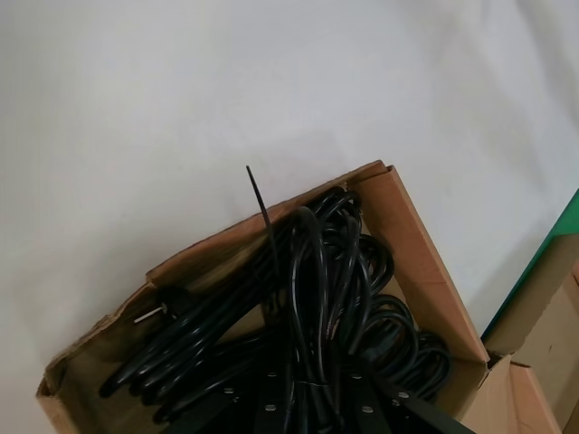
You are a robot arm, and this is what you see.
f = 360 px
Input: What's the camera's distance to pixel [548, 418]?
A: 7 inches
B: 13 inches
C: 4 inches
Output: B
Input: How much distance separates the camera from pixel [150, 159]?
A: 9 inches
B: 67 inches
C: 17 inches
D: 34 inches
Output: A
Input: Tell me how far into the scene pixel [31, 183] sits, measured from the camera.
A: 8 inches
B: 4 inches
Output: A
